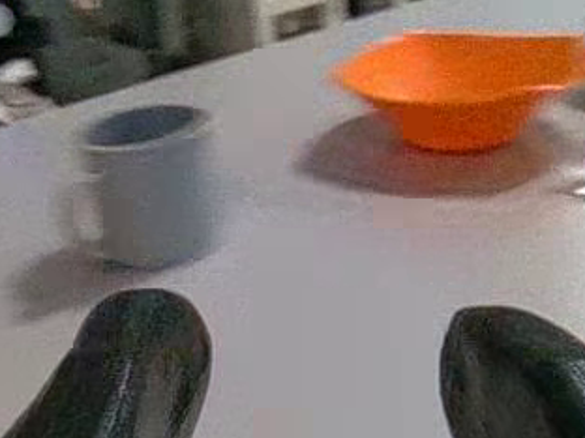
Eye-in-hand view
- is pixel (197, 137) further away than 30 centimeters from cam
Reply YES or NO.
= YES
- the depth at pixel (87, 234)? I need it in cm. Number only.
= 46.0
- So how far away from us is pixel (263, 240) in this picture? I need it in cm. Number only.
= 46.9
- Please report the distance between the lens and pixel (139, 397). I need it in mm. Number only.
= 72
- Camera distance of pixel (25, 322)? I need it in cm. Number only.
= 41.2
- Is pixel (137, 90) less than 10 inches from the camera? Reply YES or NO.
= NO
